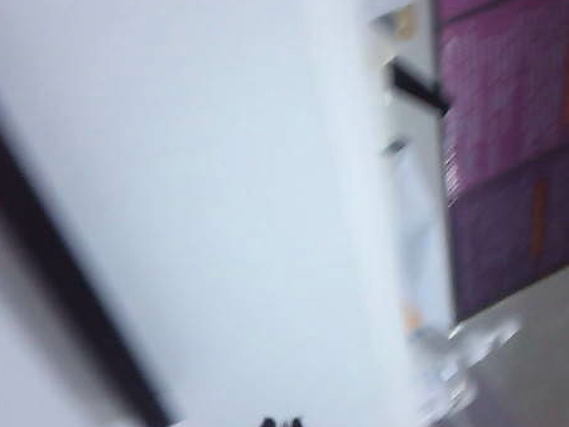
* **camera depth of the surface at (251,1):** 6.8 in
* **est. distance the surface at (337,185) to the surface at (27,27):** 4.4 in
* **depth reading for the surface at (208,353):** 9.4 in
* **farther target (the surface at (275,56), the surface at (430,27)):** the surface at (430,27)
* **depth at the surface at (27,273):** 7.7 in
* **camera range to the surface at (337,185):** 8.5 in
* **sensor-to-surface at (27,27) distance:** 6.2 in
